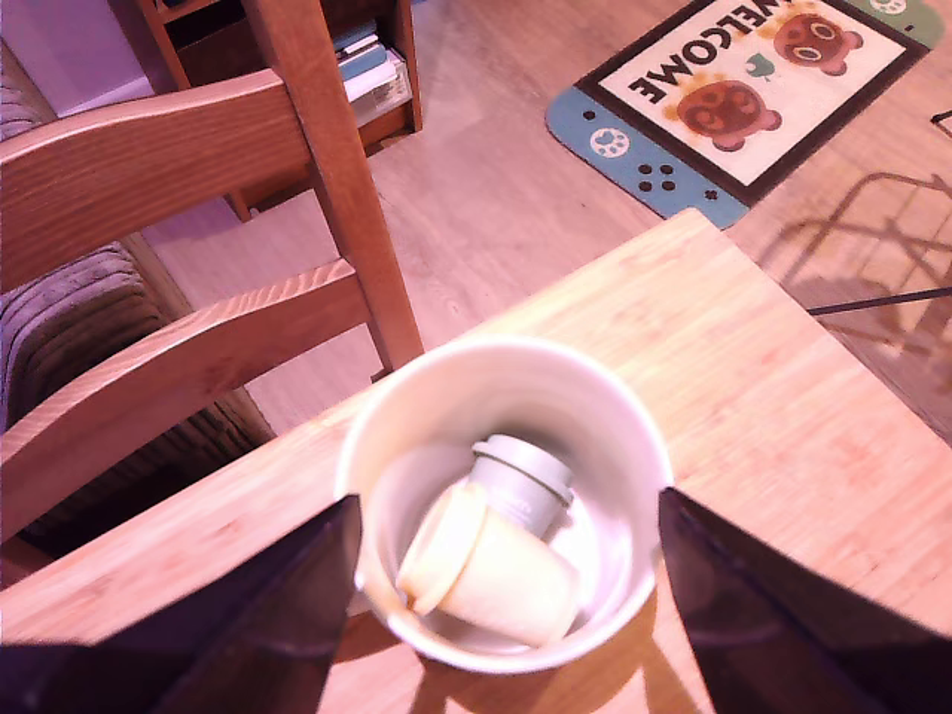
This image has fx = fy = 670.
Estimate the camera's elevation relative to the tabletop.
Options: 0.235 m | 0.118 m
0.235 m
